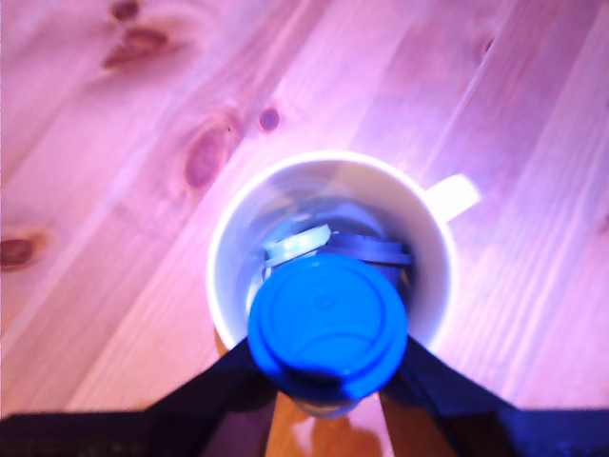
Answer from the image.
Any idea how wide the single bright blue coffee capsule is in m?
approx. 0.031 m

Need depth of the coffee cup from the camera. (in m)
approx. 0.177 m

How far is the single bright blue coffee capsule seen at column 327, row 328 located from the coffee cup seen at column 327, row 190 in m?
approx. 0.101 m

